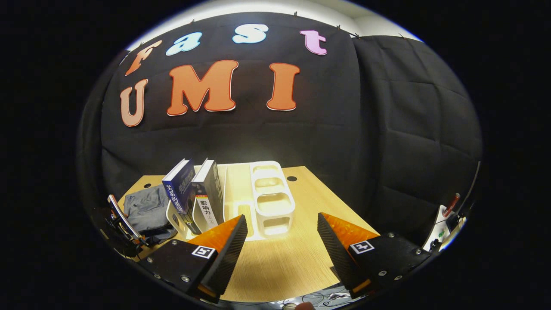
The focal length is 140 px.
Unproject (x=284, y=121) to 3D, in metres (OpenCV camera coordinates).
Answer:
(0.043, -0.217, 0.689)

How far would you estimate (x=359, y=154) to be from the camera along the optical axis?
801 mm

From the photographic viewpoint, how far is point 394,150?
539 mm

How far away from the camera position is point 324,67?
0.57 meters

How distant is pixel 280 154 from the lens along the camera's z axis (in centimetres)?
78.3

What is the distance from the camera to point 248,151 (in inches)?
28.45

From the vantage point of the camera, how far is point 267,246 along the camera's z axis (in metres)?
0.31

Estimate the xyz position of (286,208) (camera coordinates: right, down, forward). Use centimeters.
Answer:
(2.5, 13.7, 31.6)

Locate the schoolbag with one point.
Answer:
[146, 209]

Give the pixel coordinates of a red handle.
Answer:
(451, 206)

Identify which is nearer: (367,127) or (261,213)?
(261,213)

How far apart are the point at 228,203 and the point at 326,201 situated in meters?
0.39

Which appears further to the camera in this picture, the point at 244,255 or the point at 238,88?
the point at 238,88

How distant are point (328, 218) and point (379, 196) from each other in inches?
32.56

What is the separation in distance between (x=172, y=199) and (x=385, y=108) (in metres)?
0.98

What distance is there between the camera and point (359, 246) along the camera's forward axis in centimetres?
6.1

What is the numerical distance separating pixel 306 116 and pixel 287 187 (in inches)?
19.57

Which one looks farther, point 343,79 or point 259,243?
point 343,79

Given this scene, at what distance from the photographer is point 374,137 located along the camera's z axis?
65.8cm
